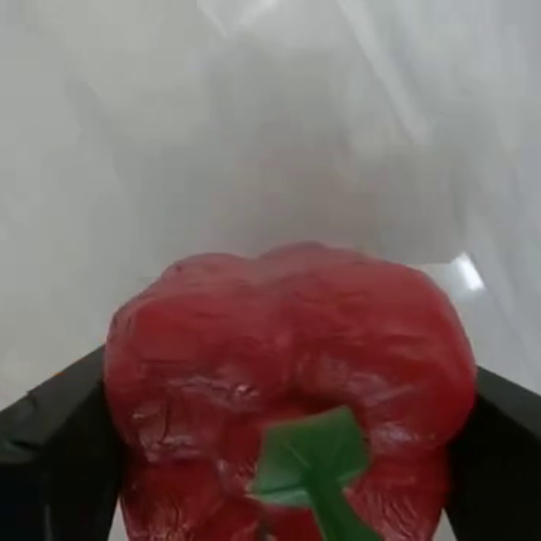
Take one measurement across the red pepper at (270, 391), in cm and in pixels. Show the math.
Actual span ≈ 5.7 cm
Edge pixels: (107, 393), (474, 390)
Apparent span = √((474 - 107)² + (393 - 390)²) = 367 px
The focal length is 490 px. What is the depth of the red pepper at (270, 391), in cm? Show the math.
Depth = focal length × actual span / apparent span = 490 × 5.7 / 367 = 7.6 cm
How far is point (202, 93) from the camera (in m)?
0.144
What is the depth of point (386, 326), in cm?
7.4
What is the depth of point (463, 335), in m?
0.079
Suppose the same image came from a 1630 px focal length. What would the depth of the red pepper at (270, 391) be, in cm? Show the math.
Depth = focal length × actual span / apparent span = 1630 × 5.7 / 367 = 25.3 cm
